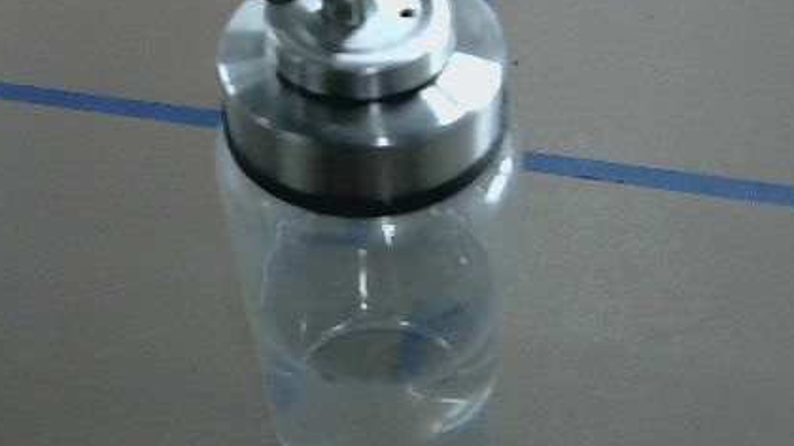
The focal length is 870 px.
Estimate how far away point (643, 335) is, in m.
0.293
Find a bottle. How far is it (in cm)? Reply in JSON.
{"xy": [363, 157], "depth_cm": 14.0}
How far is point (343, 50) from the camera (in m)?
0.141
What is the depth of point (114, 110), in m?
0.377
